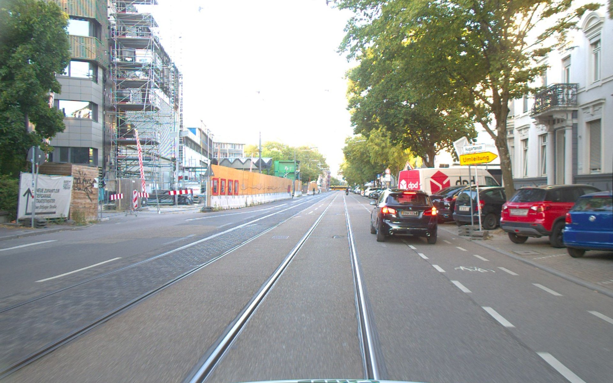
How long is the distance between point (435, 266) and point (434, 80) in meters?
11.2

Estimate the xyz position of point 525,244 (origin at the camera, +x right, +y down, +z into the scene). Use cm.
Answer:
(589, 147, 1423)

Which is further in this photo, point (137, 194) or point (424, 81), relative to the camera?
point (137, 194)

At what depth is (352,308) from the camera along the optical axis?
662 cm

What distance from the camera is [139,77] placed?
147ft

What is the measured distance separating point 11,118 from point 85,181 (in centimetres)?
488

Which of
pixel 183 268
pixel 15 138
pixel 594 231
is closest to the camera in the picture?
pixel 183 268

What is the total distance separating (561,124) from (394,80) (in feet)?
31.1

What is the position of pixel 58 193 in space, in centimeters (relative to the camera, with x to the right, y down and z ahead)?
(-1063, 21, 2166)

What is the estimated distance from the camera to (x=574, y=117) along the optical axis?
23.9m

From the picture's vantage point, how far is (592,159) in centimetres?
2286

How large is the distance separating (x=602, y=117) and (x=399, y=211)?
1242 centimetres

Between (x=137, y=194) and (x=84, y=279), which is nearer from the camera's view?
(x=84, y=279)

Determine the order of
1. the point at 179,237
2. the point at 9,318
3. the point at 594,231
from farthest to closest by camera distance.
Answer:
the point at 179,237 > the point at 594,231 > the point at 9,318

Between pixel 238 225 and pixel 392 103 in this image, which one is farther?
pixel 392 103

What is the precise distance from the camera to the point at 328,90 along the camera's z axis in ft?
74.8

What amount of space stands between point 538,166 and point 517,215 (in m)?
16.1

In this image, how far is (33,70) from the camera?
1956 cm

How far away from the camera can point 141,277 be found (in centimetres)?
885

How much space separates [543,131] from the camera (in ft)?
92.0

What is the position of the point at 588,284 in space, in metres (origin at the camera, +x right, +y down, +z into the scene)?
(4.64, 1.54, 8.63)

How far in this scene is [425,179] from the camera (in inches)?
973

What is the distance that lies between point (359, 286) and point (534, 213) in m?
7.64
